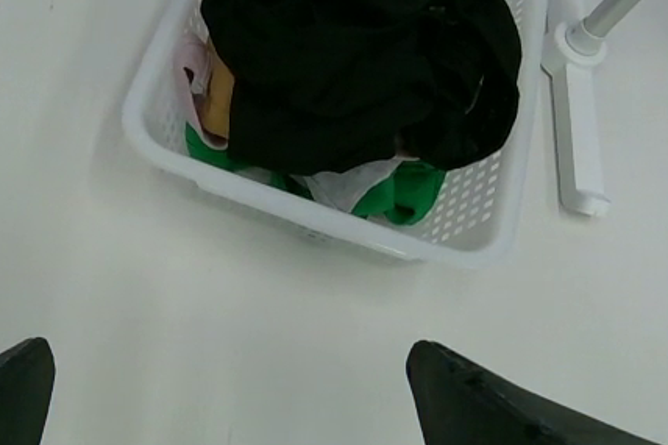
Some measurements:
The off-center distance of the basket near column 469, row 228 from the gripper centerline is sixteen centimetres to the right.
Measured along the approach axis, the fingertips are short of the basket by twenty-one centimetres.
